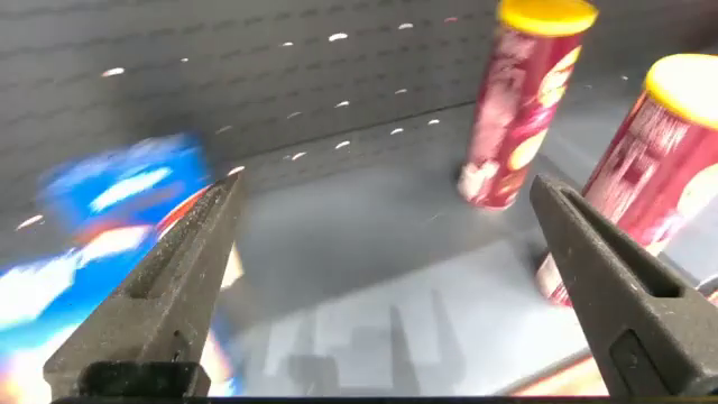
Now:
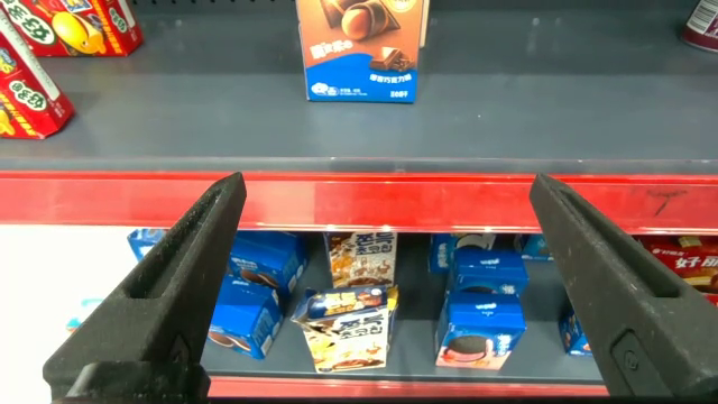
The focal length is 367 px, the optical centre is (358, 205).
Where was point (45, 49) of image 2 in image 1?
out of view
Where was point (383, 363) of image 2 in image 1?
out of view
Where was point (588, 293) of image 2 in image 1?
on the gripper
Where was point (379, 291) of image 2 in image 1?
out of view
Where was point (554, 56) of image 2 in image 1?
[358, 257]
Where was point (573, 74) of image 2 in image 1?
[377, 284]
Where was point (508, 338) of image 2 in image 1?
out of view
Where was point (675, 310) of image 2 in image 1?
on the gripper
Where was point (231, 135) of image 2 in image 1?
out of view
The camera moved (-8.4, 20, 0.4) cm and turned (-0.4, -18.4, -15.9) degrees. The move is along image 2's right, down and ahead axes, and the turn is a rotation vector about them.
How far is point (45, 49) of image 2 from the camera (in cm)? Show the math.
Match in image 1: out of view, so can't triangulate
Depth by eye ≈ 33.6 cm
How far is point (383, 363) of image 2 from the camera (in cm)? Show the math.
Match in image 1: out of view, so can't triangulate
Depth by eye ≈ 51.0 cm
